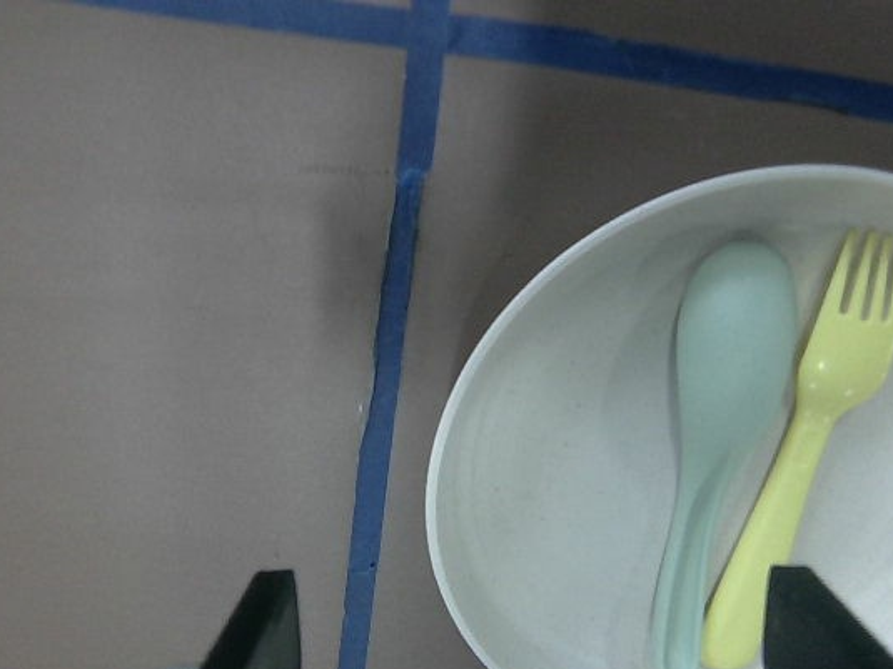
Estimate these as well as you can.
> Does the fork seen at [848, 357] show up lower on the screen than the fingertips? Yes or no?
no
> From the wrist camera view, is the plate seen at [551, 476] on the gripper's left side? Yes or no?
no
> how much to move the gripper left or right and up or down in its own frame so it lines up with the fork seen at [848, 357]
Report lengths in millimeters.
right: 96 and up: 35
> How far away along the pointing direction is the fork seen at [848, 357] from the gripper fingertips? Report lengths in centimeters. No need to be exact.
8
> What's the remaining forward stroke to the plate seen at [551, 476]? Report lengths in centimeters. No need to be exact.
10
